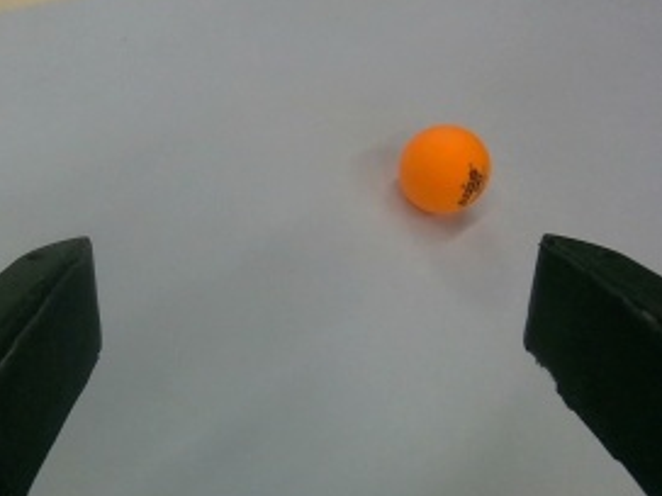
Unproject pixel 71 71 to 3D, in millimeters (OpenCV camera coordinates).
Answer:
(-132, -90, 251)

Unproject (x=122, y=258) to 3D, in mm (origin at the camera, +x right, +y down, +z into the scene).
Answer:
(-84, 5, 205)

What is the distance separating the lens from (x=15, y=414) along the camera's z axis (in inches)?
2.49

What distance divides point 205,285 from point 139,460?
6.9 centimetres

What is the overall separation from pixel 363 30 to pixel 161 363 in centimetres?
24.1

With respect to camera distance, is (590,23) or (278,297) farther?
(590,23)

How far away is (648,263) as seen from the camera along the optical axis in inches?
10.92

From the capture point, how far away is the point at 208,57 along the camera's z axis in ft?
0.93

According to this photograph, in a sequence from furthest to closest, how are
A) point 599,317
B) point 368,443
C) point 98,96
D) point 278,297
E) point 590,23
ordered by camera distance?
point 590,23 → point 98,96 → point 278,297 → point 368,443 → point 599,317

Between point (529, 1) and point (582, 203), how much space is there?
188 millimetres

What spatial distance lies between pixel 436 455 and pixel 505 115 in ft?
0.66

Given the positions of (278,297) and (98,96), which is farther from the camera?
(98,96)

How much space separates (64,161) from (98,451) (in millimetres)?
127

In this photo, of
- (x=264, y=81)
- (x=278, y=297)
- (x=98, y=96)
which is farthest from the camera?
(x=264, y=81)

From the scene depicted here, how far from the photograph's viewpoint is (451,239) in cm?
25.4

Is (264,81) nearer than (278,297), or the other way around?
(278,297)

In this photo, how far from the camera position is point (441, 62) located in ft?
1.08

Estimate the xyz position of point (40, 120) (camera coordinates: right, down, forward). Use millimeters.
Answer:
(-137, -60, 231)

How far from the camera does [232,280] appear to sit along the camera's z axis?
0.21 meters

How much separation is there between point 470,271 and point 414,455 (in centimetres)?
8.8

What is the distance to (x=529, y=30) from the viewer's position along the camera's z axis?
373 mm

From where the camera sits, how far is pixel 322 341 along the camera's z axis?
0.21 metres

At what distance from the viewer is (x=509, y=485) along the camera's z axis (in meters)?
0.20
